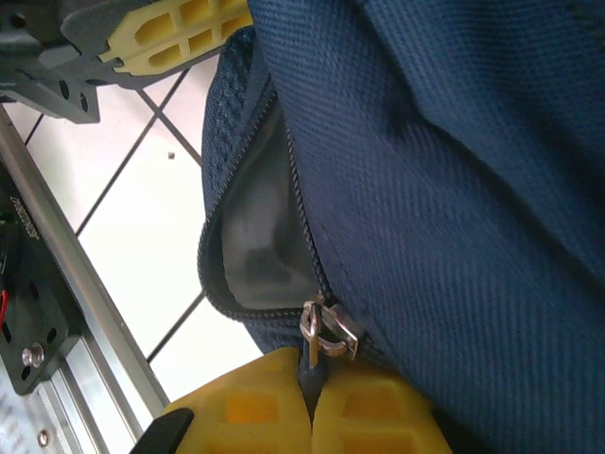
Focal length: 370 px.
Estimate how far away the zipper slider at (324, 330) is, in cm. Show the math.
Physical size: about 1.1 cm
Edges: (302, 334), (359, 324)
Size in the image = sqrt((359 - 302)^2 + (334 - 324)^2) = 58 px
Depth = focal length * physical size / size in the image = 370 * 1.1 / 58 = 7.0 cm
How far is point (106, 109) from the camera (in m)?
0.237
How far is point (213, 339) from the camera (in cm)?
18.2
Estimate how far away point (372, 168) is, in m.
0.061
